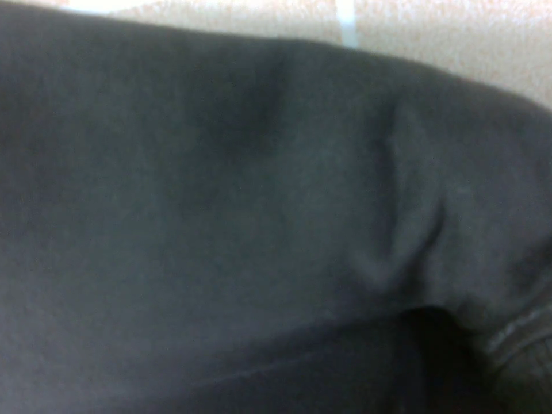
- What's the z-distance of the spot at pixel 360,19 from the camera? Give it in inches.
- 3.5 in
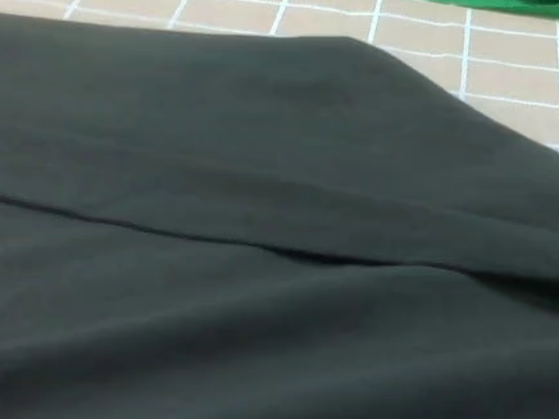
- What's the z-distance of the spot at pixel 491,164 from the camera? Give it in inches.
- 18.5 in
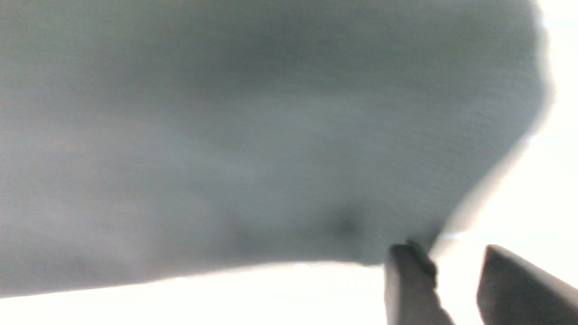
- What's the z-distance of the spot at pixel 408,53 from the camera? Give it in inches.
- 4.8 in
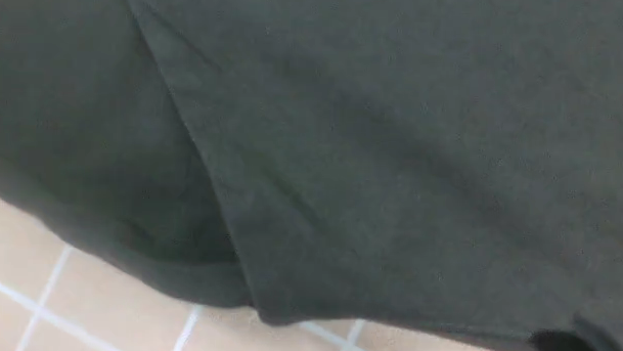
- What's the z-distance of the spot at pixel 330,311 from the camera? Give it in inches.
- 11.5 in
